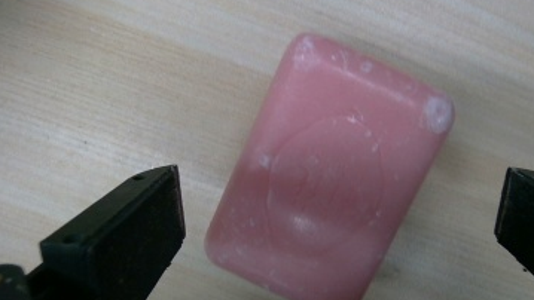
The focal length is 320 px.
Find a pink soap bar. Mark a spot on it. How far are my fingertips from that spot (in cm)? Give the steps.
Where the fingertips would meet: at (334, 174), depth: about 11.2 cm
Pink soap bar: at (329, 174), depth: about 9.3 cm
Ahead = object depth - fingertip depth = 9.3 - 11.2 = -1.9 cm
Right of the fingertips: about -0.3 cm
Down from the fingertips: about -0.1 cm
Total distance = sqrt(ahead^2 + right^2 + down^2) = sqrt((-1.9)^2 + (-0.3)^2 + (-0.1)^2) = 1.9 cm
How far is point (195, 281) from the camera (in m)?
0.132
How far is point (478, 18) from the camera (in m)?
0.114
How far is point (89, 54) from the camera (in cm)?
12.2
